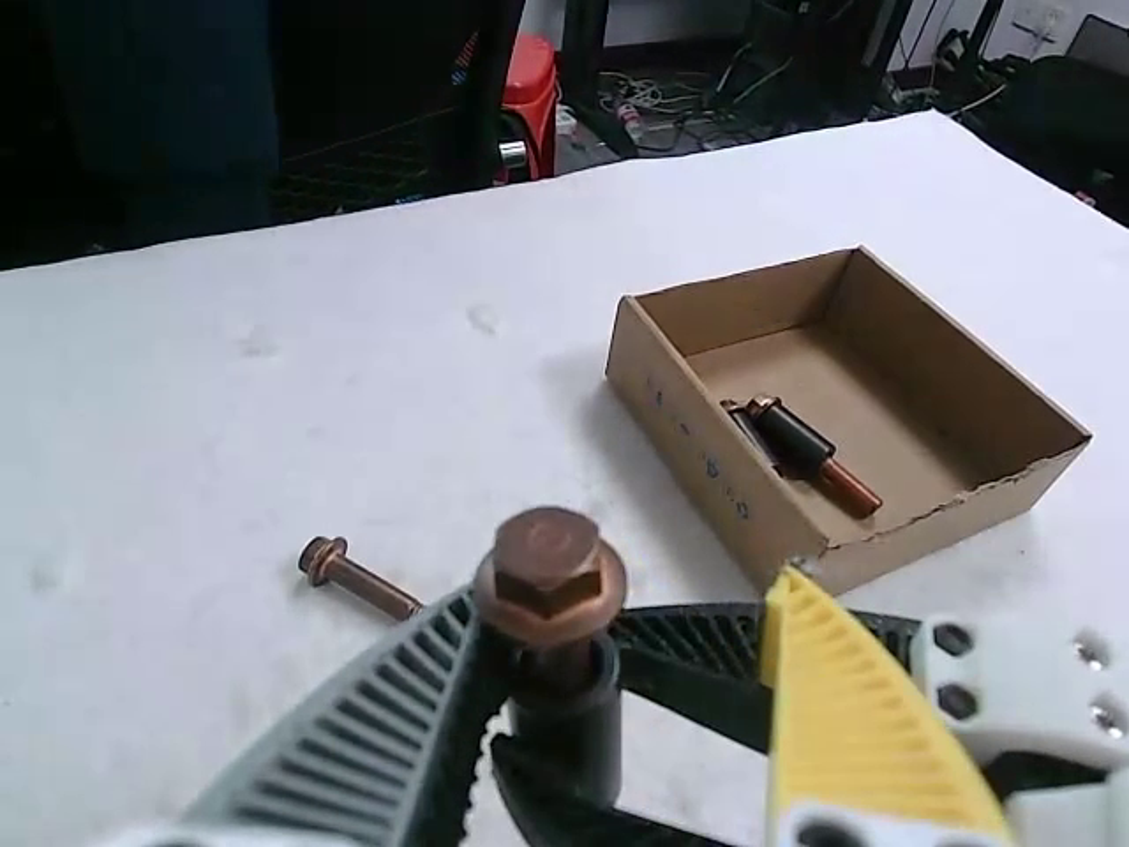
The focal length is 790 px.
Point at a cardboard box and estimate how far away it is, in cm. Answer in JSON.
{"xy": [958, 442], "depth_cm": 40.3}
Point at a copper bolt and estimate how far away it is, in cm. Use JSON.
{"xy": [323, 560], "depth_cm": 29.6}
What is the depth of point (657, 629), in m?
0.137
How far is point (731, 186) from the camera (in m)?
0.539
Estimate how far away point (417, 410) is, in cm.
36.9
